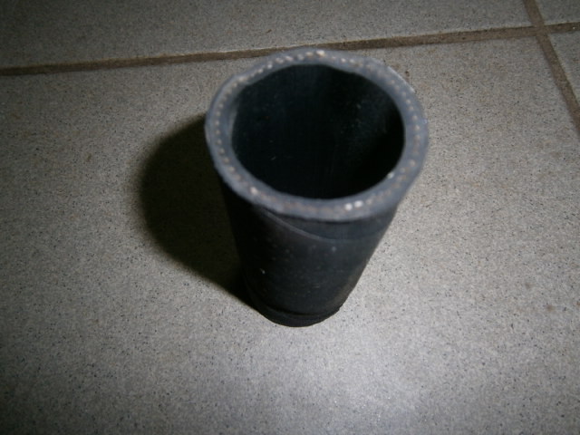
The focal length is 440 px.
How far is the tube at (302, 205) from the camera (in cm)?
12.5
